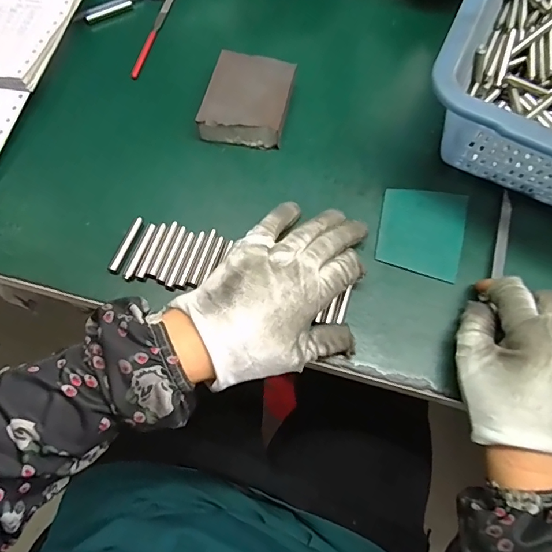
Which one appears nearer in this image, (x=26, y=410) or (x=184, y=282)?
(x=26, y=410)

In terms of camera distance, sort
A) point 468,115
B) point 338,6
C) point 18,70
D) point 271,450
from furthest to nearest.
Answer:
point 338,6 > point 271,450 > point 18,70 > point 468,115

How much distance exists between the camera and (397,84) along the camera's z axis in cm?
57.7

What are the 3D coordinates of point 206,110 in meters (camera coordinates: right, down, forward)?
(-0.059, -0.139, 0.373)

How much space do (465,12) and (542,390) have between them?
0.272 meters

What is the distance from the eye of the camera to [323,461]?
0.429 meters

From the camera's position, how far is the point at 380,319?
33.6 cm

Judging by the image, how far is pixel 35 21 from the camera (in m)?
0.421

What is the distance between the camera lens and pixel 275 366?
0.291m

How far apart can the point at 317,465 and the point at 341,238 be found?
23.6cm

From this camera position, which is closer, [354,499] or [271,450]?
[354,499]

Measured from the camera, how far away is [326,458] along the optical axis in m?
0.429

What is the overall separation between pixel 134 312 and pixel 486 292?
240mm

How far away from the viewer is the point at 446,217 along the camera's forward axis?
365 mm

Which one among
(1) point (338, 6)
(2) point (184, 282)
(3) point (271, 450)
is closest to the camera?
(2) point (184, 282)

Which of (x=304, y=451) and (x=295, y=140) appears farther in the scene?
(x=304, y=451)

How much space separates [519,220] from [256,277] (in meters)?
0.246

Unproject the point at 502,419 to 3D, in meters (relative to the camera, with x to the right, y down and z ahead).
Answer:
(0.138, 0.087, 0.271)

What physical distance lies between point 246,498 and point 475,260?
0.933ft

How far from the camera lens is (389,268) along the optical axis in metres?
0.349

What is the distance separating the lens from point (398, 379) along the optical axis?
1.033 feet

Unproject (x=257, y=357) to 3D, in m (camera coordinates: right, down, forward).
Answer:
(-0.012, 0.052, 0.283)

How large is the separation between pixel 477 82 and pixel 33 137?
0.396 meters
